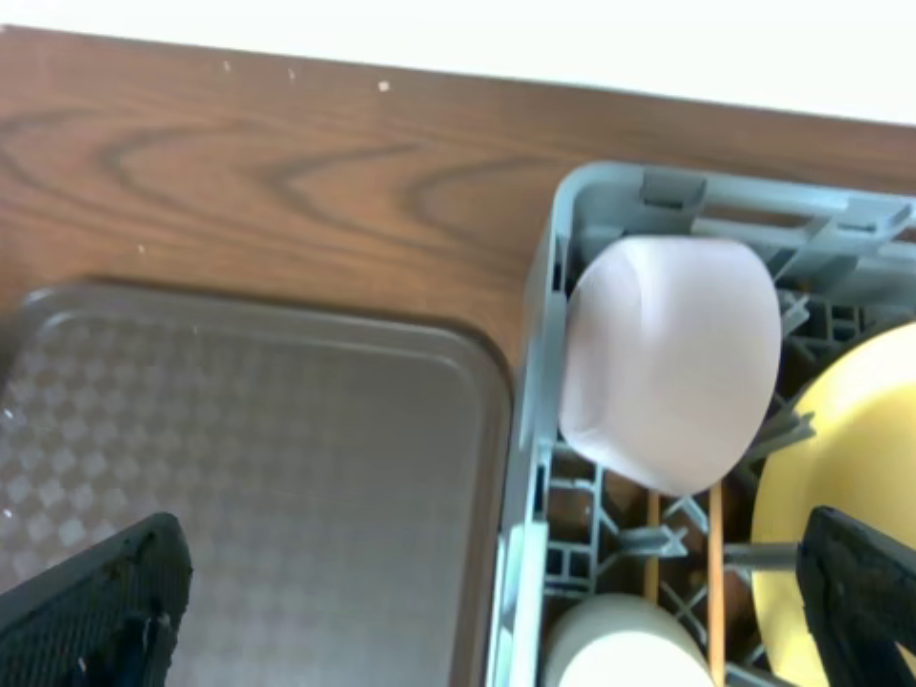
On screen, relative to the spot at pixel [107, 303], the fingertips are lower.
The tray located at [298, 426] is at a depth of 344 millimeters.
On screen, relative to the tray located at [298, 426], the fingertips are lower.
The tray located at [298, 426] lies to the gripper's left.
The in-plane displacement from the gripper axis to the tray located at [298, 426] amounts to 103 millimeters left and 115 millimeters down.
